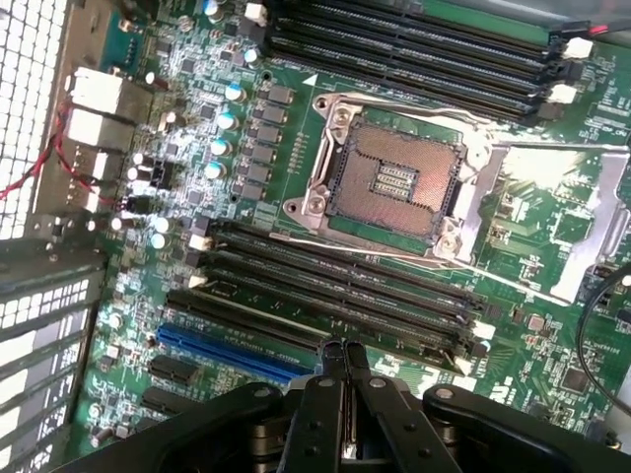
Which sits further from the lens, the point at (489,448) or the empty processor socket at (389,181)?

the empty processor socket at (389,181)

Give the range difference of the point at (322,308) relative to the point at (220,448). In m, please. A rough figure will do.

roughly 0.12 m

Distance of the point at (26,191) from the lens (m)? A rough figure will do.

roughly 0.18 m

